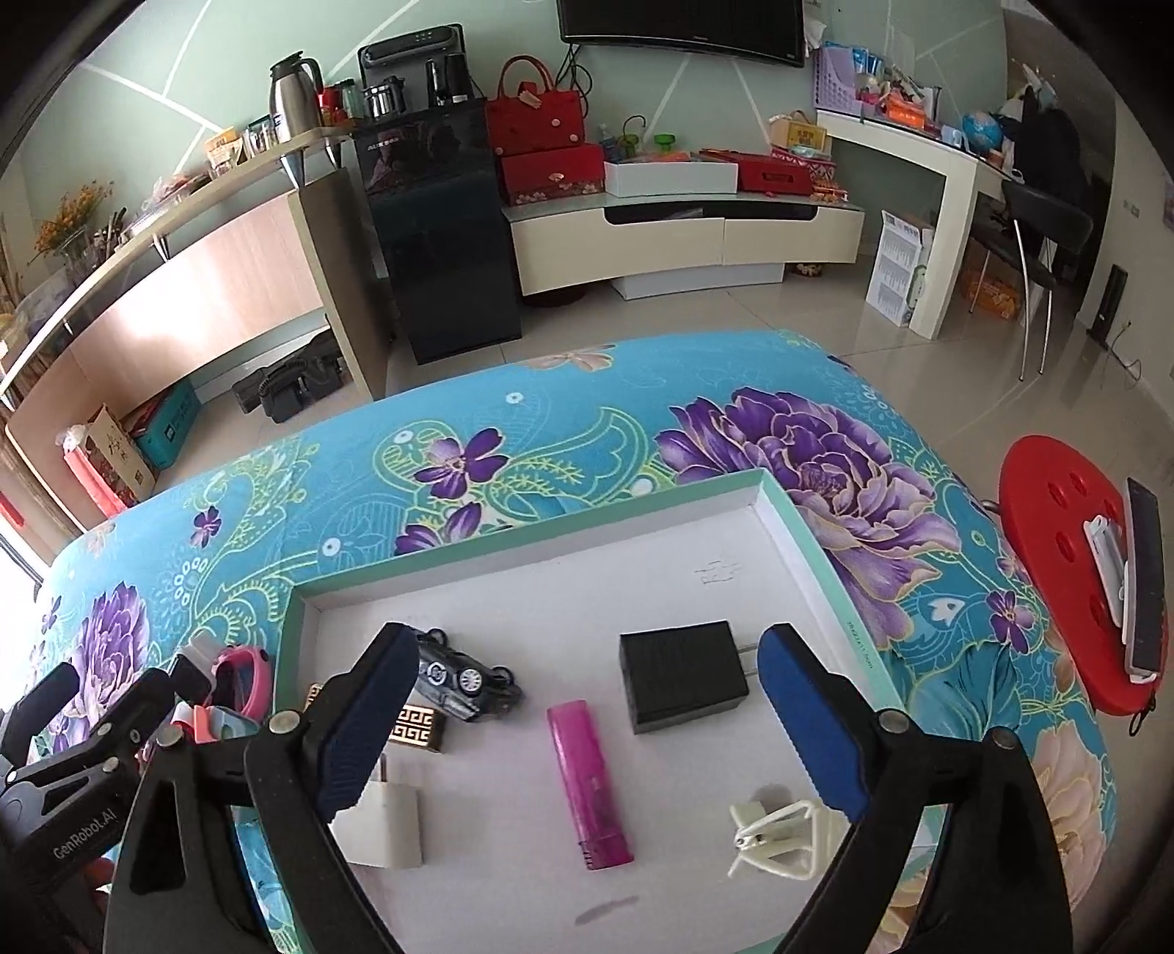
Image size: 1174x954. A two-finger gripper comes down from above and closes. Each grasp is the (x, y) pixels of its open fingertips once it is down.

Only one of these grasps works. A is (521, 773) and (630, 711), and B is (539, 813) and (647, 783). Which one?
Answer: B

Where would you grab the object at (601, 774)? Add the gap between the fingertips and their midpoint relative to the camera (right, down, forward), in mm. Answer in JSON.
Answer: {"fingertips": [[543, 795], [634, 773]], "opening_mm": 42, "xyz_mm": [2, 123, 171]}

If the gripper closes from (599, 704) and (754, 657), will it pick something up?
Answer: Yes

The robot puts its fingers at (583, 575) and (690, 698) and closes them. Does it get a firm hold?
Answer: No

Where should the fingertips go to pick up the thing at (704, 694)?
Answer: [[668, 622], [694, 746]]

